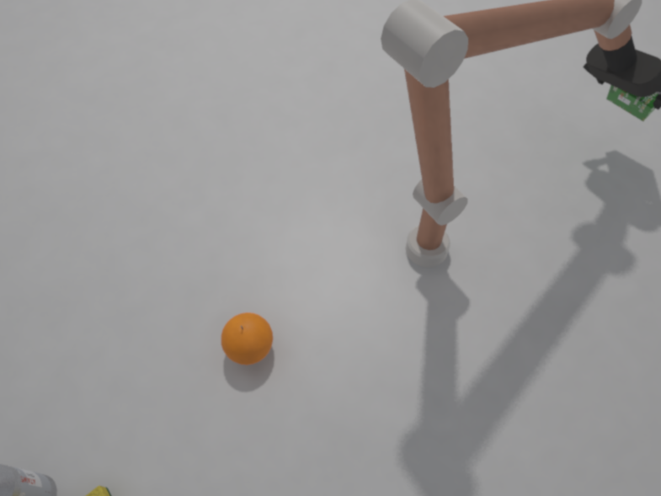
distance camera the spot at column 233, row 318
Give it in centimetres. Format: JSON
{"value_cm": 70.8}
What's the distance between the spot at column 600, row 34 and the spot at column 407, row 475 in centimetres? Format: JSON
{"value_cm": 68.0}
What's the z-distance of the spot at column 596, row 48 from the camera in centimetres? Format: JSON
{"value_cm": 78.5}
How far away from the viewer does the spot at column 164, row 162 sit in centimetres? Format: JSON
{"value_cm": 98.3}
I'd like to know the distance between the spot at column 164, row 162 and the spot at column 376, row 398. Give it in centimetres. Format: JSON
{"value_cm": 65.5}
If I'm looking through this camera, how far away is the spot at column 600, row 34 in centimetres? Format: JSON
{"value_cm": 65.6}
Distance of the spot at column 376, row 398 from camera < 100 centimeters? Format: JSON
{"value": true}
